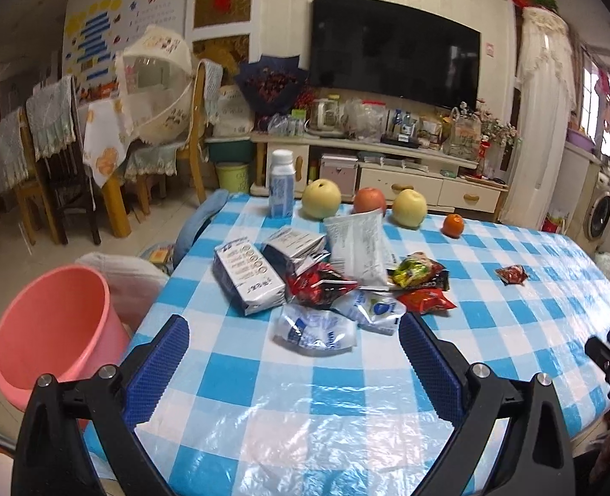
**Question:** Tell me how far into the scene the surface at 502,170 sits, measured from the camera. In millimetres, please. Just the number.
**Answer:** 1568

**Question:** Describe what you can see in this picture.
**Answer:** My open gripper is in front of a table with a blue and white checked cloth, holding fruit, a bottle, boxes and shiny packets, in a room with a large TV on the far wall.

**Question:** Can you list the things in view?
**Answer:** I see fruit, a white-capped bottle, boxes, snack-like packets, a checked tablecloth, a pink bucket, chairs, a TV, a cabinet and a curtain.

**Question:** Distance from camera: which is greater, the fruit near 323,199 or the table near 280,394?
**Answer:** fruit

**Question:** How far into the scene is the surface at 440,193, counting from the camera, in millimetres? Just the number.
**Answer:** 1502

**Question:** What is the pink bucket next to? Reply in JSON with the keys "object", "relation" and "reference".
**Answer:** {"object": "pink bucket", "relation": "next to", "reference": "table with the checked cloth"}

